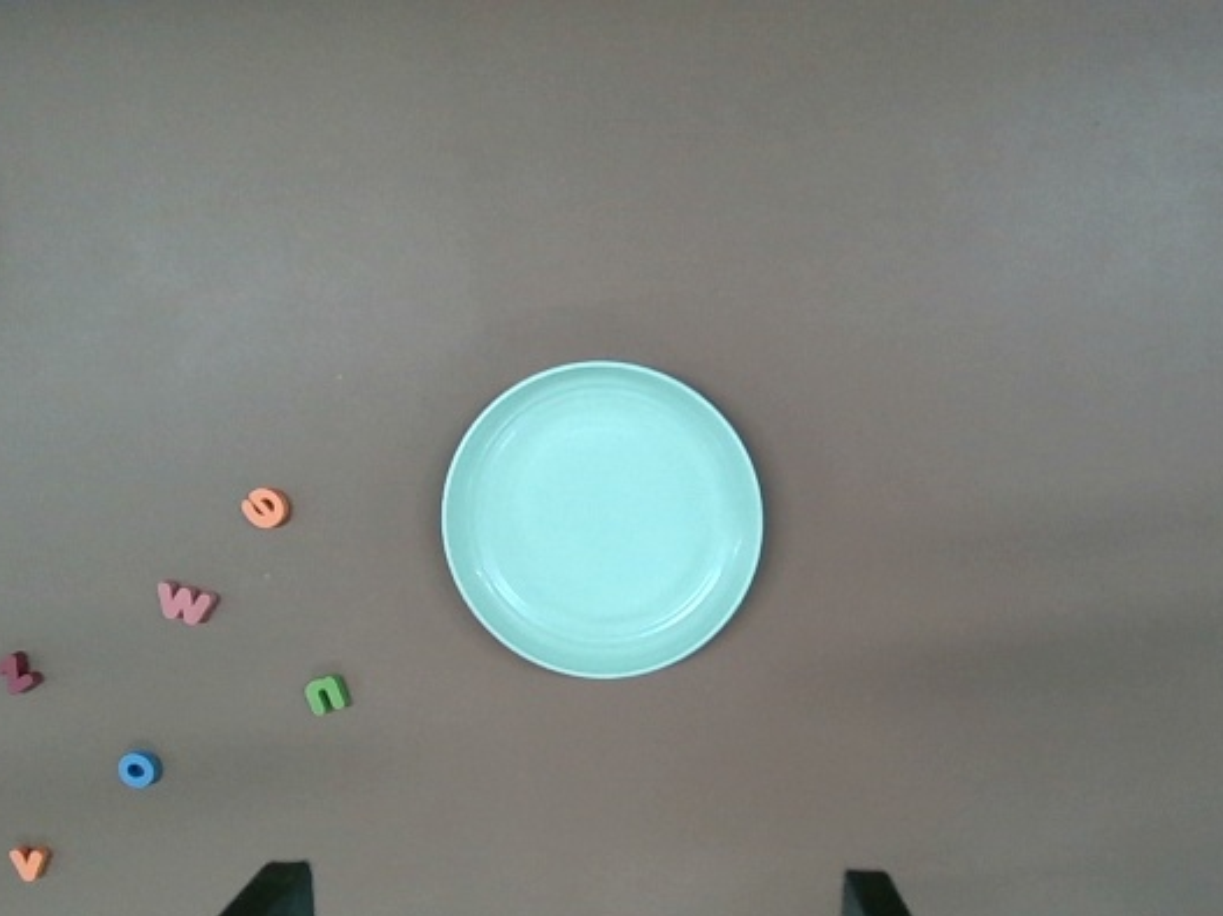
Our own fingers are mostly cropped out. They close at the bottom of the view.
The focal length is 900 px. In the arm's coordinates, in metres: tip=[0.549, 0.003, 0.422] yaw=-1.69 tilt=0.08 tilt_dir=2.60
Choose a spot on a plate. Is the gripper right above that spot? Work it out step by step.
Plate: pixel (601, 494)
Where the gripper would land: (642, 532)
Error right in the picture ≈ -0.026 m
Error up in the picture ≈ 0.025 m
Picture right, in the arm's axes = (cos(yaw), sin(yaw)) = (cos(-1.69), sin(-1.69)) = (-0.119, -0.993)
Picture up, in the arm's axes = (-sin(yaw), cos(yaw)) = (0.993, -0.119)
Move = error right × picture right + error up × picture up = -0.026 × (-0.119, -0.993) + 0.025 × (0.993, -0.119) = (0.028, 0.023) m
Goal = tip + move = (0.549, 0.003) + (0.028, 0.023) = (0.577, 0.026) m
Distance to move = √(0.028² + 0.023²) = 0.036 m
Lined up (within 0.02 m)? 0.036 ≥ 0.02, so no
